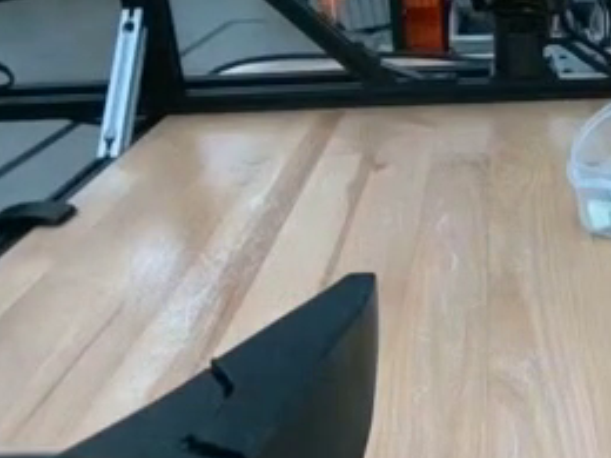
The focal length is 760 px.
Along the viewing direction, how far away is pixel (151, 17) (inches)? Roughly 29.7 in from the viewpoint.
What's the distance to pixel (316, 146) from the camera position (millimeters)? About 668 mm.
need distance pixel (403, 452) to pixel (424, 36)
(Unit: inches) Best guess: 95.3 in.
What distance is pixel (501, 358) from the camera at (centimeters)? That's 36.9 cm.
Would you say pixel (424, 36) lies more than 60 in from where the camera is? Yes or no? yes
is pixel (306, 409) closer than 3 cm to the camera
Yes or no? no
